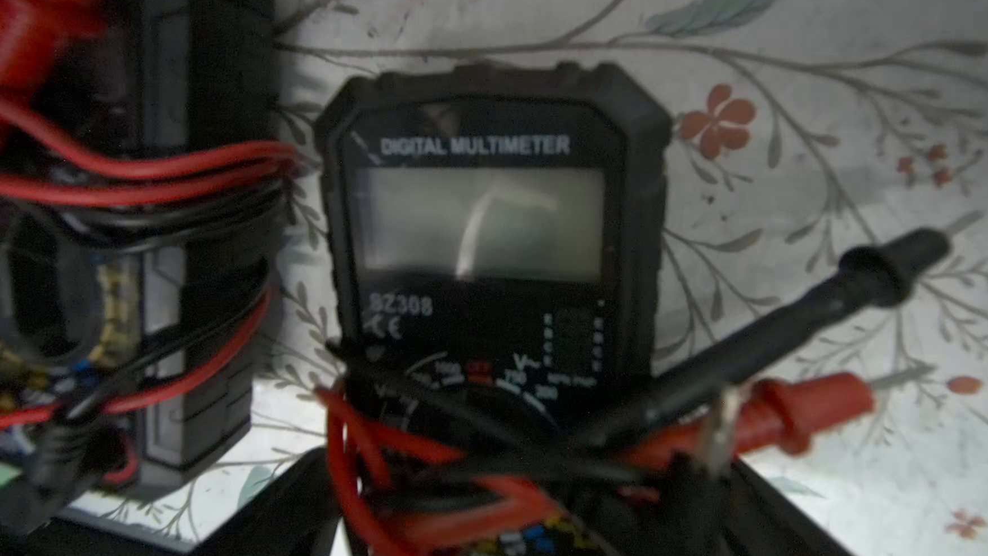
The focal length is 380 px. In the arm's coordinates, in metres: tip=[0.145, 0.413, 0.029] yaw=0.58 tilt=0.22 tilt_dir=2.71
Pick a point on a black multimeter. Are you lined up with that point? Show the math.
Black multimeter: at (493, 176)
Spot straight below the gripper: (527, 469)
Gap right in the picture ≈ -0.006 m
Gap up in the picture ≈ 0.068 m
Picture right, in the arm's axes = (cos(yaw), sin(yaw)) = (cos(0.58), sin(0.58)) = (0.836, 0.548)
Picture up, in the arm's axes = (-sin(yaw), cos(yaw)) = (-0.548, 0.836)
Move = gap right × picture right + gap up × picture up = -0.006 × (0.836, 0.548) + 0.068 × (-0.548, 0.836) = (-0.042, 0.054) m
New position = tip + move = (0.145, 0.413) + (-0.042, 0.054) = (0.103, 0.467) m
Distance to move = √((-0.042)² + 0.054²) = 0.068 m
Lined up (within 0.02 m)? 0.068 ≥ 0.02, so no
